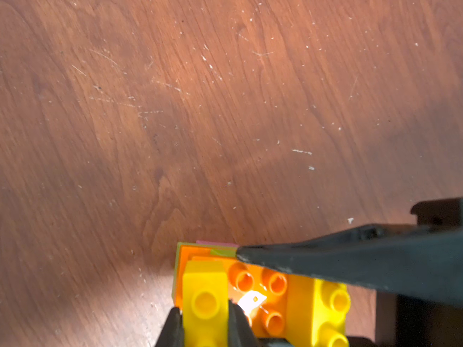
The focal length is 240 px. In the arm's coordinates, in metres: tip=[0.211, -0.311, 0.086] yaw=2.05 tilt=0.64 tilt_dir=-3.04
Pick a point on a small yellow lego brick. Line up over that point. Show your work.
Small yellow lego brick: at (205, 281)
Where the gripper would land: (206, 313)
Gap right in the picture: about -0.006 m
Gap up in the picture: about 0.017 m
Picture right, in the arm's axes = (cos(yaw), sin(yaw)) = (cos(2.05), sin(2.05)) = (-0.461, 0.887)
Picture up, in the arm's axes = (-sin(yaw), cos(yaw)) = (-0.887, -0.461)
Move = gap right * picture right + gap up * picture up = -0.006 * (-0.461, 0.887) + 0.017 * (-0.887, -0.461) = (-0.012, -0.013) m
New position = tip + move = (0.211, -0.311) + (-0.012, -0.013) = (0.199, -0.324) m
Length of the move = sqrt((-0.012)^2 + (-0.013)^2) = 0.018 m
Lined up already (within 0.02 m)? 0.018 < 0.02, so yes
